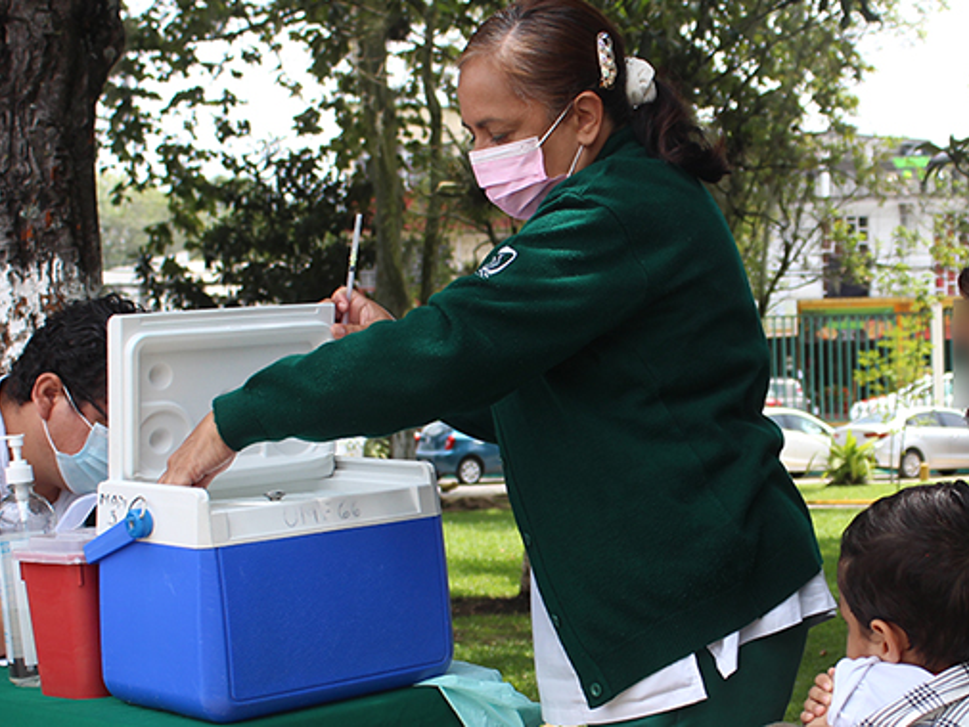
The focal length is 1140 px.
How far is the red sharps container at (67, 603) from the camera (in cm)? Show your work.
Edges: (54, 534), (71, 699)
Actual size ≈ 28.0 cm
Size in pixels = √((71 − 54)² + (699 − 534)²) = 166 px
Depth = focal length × actual size ÷ size in pixels = 1140 × 28.0 ÷ 166 = 192.3 cm
